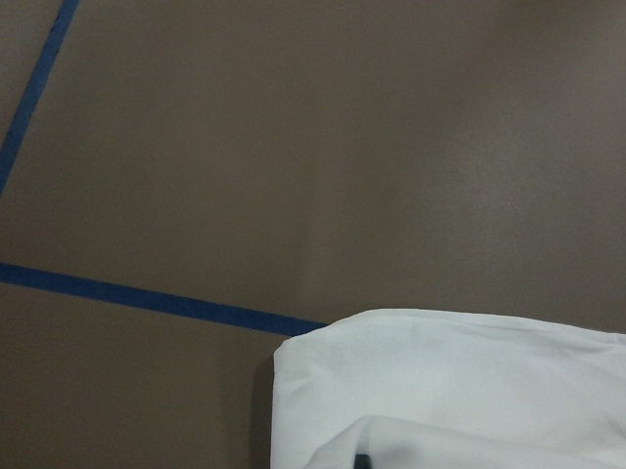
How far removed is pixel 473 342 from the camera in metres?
0.238

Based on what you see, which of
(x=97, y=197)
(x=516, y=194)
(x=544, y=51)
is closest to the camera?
(x=97, y=197)

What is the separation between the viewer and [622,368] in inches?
9.57

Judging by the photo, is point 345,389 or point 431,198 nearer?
point 345,389

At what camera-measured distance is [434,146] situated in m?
0.284

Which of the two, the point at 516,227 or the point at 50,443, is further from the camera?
the point at 516,227

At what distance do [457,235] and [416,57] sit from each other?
0.124 m

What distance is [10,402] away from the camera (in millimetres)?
226

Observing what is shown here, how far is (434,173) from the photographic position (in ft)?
0.914

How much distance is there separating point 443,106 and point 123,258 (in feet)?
0.705

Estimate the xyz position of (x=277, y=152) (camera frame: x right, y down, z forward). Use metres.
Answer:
(-0.022, -0.051, 0.274)

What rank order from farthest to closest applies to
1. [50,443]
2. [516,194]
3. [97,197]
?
[516,194], [97,197], [50,443]

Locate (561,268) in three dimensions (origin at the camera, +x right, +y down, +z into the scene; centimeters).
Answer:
(14.6, 1.8, 26.8)

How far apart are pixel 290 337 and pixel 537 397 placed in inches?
5.15

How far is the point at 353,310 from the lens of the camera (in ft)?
0.816

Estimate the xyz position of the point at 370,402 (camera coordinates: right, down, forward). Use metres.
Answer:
(0.028, 0.081, 0.223)

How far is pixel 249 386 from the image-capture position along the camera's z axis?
23.6cm

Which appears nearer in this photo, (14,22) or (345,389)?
(345,389)

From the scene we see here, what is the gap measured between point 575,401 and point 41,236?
298 millimetres

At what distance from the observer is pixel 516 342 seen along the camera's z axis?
24.1 cm

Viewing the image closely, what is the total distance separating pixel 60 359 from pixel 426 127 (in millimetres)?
247

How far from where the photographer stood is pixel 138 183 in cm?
26.3

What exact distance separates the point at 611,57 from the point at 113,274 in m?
0.356
